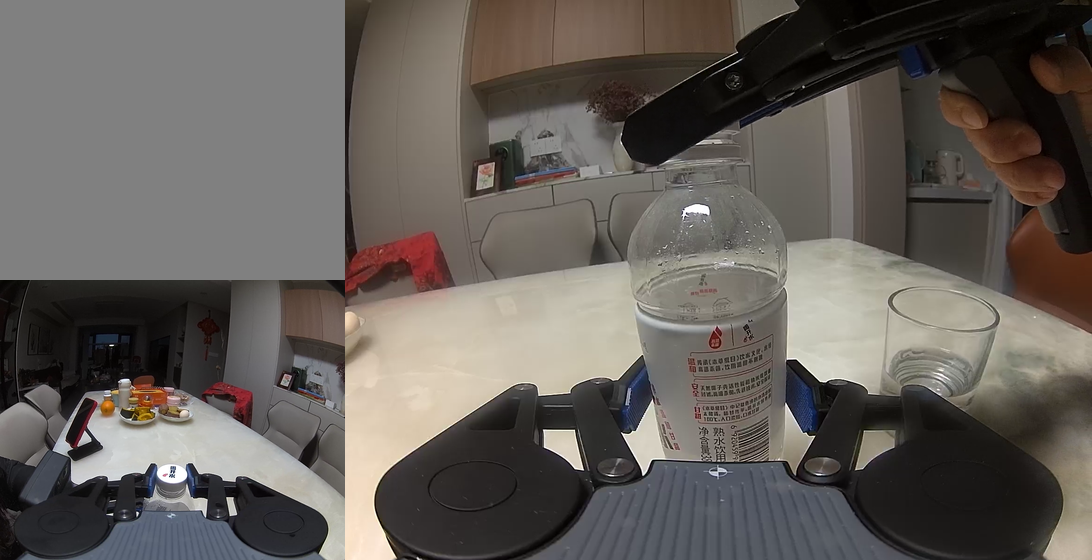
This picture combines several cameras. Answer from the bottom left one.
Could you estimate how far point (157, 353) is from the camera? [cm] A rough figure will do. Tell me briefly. 420 centimetres.
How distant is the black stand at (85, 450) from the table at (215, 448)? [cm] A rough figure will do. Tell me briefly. Best guess: 44 centimetres.
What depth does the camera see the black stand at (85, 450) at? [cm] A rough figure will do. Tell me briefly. Around 45 centimetres.
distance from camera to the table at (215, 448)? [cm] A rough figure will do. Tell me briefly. About 56 centimetres from the camera.
